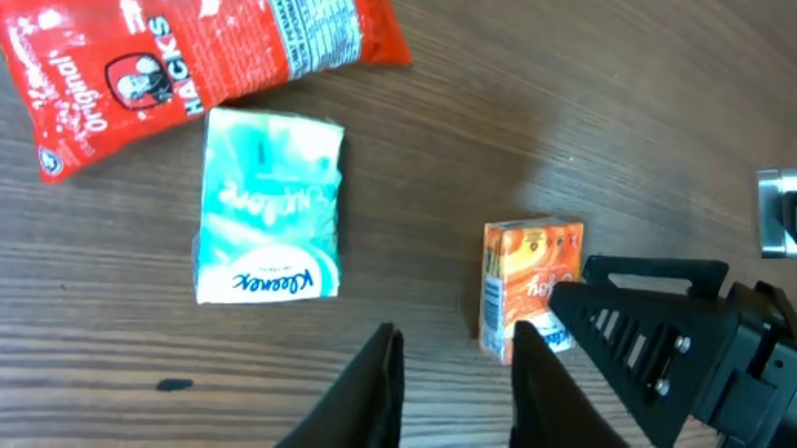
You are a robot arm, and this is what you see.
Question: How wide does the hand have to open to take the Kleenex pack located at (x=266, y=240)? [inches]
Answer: about 2 inches

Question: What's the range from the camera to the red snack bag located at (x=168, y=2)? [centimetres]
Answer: about 16 centimetres

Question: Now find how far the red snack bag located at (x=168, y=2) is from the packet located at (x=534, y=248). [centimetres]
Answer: about 19 centimetres

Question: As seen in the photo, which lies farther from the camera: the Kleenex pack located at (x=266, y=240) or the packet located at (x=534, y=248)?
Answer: the packet

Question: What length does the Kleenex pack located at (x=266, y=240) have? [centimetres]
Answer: about 7 centimetres

